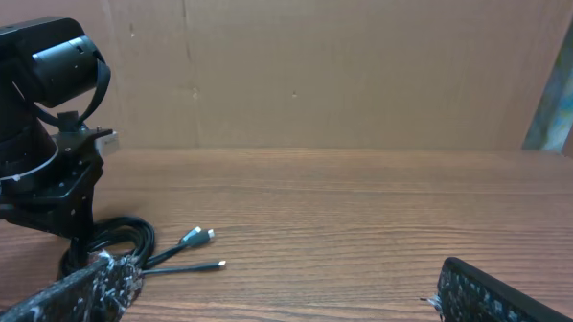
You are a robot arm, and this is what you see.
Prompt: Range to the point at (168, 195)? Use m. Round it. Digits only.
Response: 0.48

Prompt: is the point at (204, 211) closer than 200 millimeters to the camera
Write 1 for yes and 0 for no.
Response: 0

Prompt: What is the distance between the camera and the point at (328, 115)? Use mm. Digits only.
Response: 615

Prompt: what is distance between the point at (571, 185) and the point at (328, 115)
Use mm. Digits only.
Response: 426

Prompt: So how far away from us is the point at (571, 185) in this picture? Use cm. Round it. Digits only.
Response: 51

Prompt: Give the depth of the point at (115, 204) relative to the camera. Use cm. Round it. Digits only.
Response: 46

